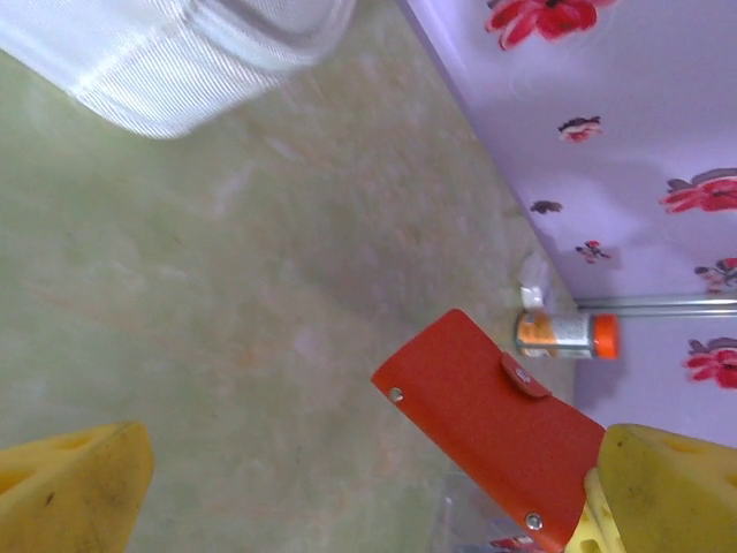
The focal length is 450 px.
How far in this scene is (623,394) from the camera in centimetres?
76.9

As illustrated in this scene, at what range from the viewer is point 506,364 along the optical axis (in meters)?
0.234

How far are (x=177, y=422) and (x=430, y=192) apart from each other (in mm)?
289

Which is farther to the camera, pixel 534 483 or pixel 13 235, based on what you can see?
pixel 534 483

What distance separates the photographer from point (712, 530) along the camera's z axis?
0.209 ft

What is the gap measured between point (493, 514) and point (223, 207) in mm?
328

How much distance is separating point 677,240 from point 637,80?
0.307 metres

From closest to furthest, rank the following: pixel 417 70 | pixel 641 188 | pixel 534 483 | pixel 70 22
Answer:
pixel 70 22, pixel 534 483, pixel 417 70, pixel 641 188

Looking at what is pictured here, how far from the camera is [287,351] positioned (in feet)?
0.859

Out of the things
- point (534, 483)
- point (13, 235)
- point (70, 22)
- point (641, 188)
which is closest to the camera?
point (70, 22)

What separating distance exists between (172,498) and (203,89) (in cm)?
17.4

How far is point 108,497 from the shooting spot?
77 millimetres

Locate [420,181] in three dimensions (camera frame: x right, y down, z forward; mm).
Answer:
(46, -84, 401)

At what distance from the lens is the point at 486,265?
0.504 m

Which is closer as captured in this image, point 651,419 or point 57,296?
point 57,296

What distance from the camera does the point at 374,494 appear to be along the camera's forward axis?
316mm

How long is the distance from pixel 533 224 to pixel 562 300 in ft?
0.548

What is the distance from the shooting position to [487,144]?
0.547 m

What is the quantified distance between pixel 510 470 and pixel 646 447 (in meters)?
0.127

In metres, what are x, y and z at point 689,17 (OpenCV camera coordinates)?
(0.269, -0.216, 0.376)

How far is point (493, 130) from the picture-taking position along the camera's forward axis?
527 millimetres

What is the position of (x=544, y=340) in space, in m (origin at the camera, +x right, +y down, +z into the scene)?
(0.209, 0.076, 0.537)

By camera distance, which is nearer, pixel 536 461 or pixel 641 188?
pixel 536 461
